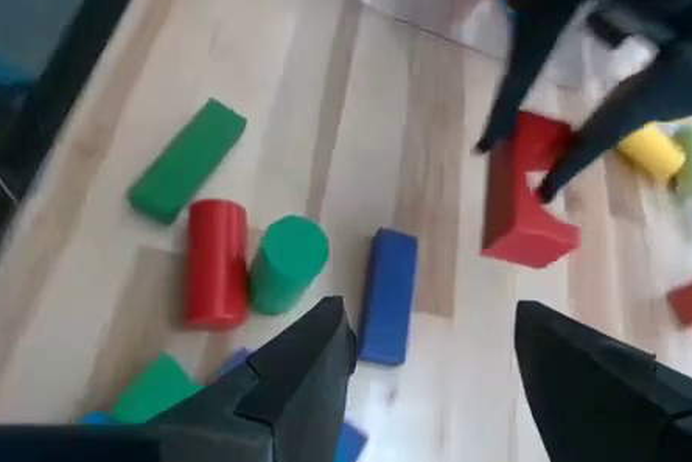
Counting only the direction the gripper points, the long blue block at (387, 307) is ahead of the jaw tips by one hundred forty-eight millimetres.
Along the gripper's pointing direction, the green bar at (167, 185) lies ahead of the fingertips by one hundred fifty-one millimetres.
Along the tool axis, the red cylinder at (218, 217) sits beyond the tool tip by one hundred thirty-six millimetres.
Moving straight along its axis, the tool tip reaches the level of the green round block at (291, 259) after one hundred three millimetres.
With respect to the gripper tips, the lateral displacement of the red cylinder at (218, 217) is ninety-five millimetres left.
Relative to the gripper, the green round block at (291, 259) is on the left.
